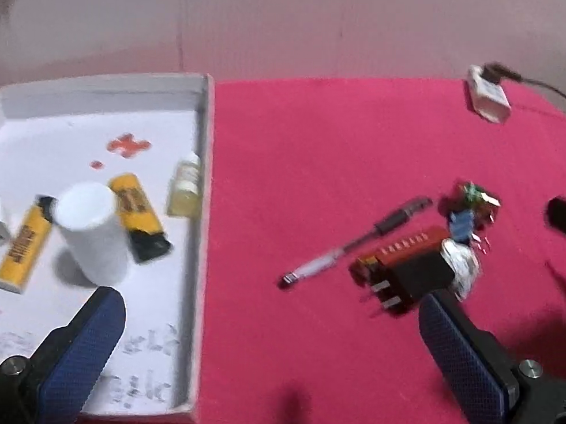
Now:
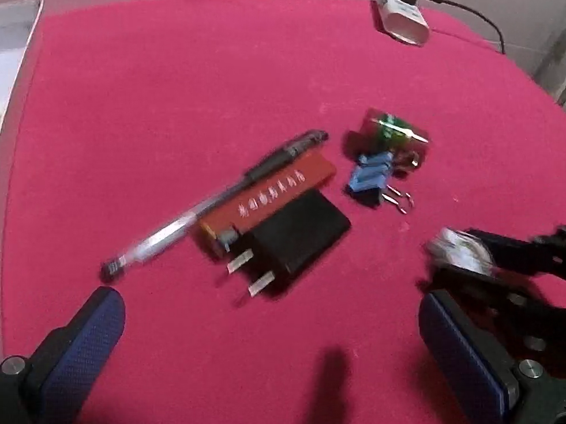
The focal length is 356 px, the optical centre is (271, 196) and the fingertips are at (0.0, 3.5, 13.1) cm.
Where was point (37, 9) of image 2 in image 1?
[206, 82]
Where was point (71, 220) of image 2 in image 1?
[254, 245]
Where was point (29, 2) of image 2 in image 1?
[195, 75]
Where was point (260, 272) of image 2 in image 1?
[389, 296]
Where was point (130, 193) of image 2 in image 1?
[296, 232]
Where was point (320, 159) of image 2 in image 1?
[427, 218]
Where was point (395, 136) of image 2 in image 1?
[475, 199]
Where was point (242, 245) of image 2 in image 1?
[382, 276]
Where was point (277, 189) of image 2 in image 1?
[408, 241]
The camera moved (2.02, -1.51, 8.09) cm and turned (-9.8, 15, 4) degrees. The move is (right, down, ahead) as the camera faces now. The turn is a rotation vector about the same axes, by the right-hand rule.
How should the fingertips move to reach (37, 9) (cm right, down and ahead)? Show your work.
Match in image 1: (206, 82)
Lens distortion: too large to triangulate
Depth ≈ 19.3 cm
Right of the camera ≈ -17.2 cm
Down from the camera ≈ -13.8 cm
Offset = (right, down, depth) − fingertips = (-17.2, -13.8, 19.3) − (0.0, 3.5, 13.1) = (-17.2, -17.3, 6.2) cm
Between the fingers? no
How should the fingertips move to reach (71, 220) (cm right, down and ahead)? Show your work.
Match in image 1: (254, 245)
Lens distortion: too large to triangulate
Depth ≈ 14.4 cm
Right of the camera ≈ -9.1 cm
Down from the camera ≈ 1.1 cm
Offset = (right, down, depth) − fingertips = (-9.1, 1.1, 14.4) − (0.0, 3.5, 13.1) = (-9.1, -2.4, 1.3) cm
Between the fingers? no
